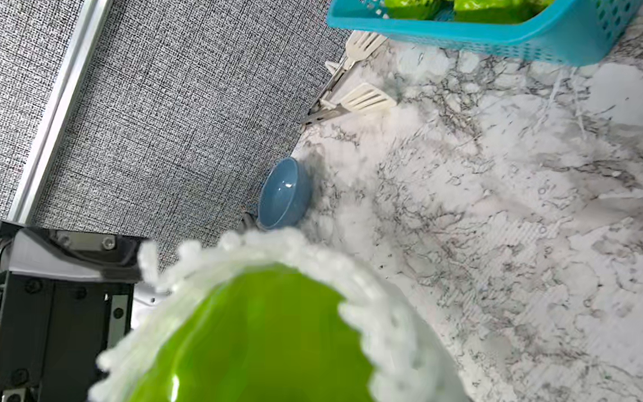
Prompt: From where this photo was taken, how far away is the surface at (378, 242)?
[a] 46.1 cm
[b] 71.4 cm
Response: [a] 46.1 cm

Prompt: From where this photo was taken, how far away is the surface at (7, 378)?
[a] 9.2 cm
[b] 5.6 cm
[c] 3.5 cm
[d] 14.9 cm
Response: [d] 14.9 cm

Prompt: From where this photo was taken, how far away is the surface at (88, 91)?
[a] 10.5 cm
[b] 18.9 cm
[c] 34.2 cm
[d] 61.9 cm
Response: [d] 61.9 cm

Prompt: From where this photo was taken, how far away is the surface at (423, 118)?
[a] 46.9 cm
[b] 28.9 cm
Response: [a] 46.9 cm

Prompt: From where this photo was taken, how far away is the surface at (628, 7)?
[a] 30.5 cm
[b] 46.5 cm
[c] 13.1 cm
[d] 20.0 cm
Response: [a] 30.5 cm

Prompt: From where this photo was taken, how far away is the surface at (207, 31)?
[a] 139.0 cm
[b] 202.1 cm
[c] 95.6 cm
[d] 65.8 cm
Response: [d] 65.8 cm

